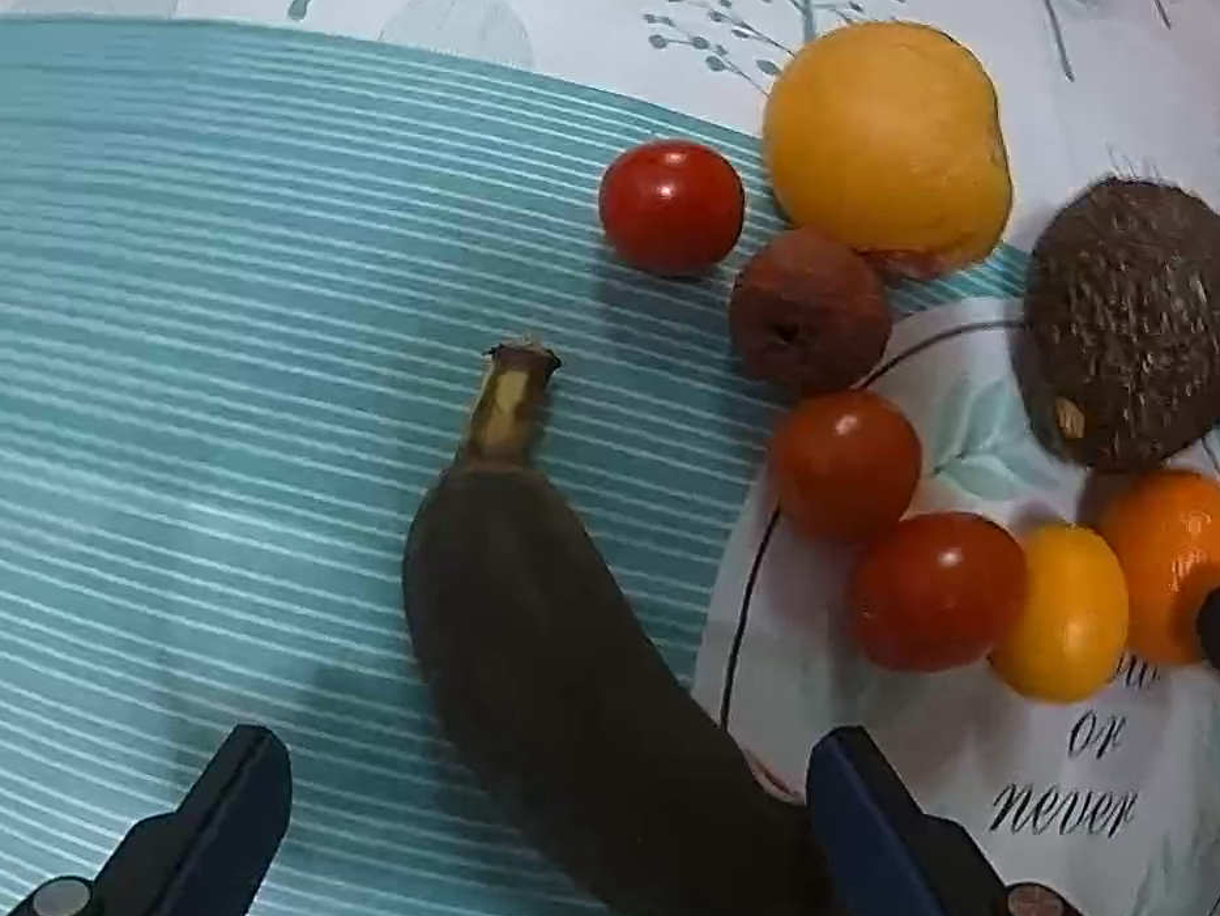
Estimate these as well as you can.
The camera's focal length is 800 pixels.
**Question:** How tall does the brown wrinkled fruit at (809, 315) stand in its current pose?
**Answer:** 2.5cm.

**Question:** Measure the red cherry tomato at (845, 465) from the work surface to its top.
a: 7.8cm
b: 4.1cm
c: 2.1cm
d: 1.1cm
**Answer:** c

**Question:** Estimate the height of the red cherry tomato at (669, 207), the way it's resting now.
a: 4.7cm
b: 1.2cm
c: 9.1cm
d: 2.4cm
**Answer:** d

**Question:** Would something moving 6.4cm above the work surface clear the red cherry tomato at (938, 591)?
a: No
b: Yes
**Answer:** b

